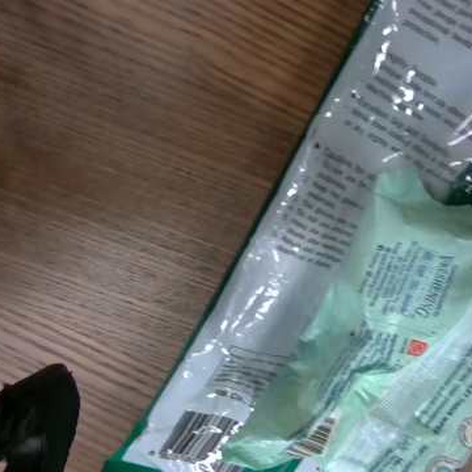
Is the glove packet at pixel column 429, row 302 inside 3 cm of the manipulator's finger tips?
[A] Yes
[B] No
[B] No

